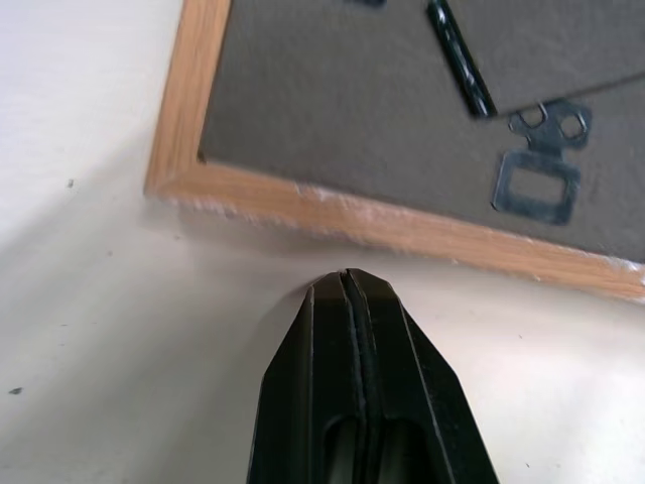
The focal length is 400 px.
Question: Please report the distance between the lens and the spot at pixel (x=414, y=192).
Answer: About 96 mm.

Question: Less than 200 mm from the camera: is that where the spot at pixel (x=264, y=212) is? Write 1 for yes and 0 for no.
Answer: 1

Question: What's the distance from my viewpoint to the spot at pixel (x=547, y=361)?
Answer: Looks like 113 mm.

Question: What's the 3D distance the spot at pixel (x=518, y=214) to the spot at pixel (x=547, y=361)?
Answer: The distance is about 45 mm.

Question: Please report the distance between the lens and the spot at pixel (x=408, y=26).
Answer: It's 100 mm away.

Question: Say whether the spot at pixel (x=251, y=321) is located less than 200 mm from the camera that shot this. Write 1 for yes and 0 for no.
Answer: 1

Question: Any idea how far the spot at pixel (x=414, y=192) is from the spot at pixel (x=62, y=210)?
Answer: Roughly 86 mm in a straight line.

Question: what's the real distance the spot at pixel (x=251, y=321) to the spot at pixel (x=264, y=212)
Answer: Approximately 31 mm.

